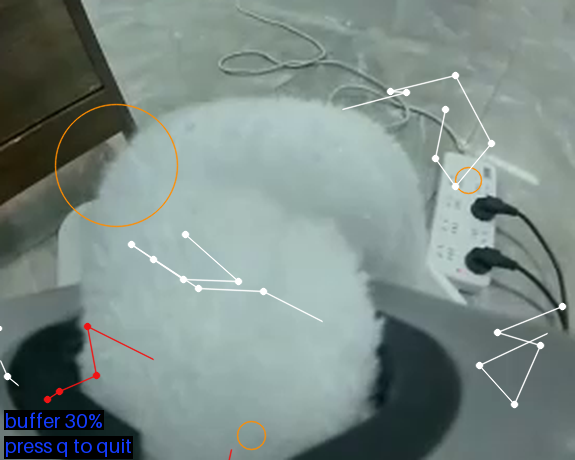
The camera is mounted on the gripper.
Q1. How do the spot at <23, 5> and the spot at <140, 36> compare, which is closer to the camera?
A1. the spot at <23, 5>

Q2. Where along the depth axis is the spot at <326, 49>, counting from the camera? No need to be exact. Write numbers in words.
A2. seventy-five centimetres

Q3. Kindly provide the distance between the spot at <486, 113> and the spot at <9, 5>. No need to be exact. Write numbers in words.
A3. eighty-three centimetres

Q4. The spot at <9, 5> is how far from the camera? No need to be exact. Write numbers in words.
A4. twenty centimetres

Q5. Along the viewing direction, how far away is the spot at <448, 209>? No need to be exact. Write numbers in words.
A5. forty-five centimetres

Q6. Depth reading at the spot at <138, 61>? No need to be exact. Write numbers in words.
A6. seventy-seven centimetres

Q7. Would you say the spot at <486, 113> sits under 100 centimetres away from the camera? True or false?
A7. true

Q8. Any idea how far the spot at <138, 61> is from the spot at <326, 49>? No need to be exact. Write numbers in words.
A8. fifty-six centimetres

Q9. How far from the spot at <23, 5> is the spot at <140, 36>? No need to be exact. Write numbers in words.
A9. eighty-one centimetres

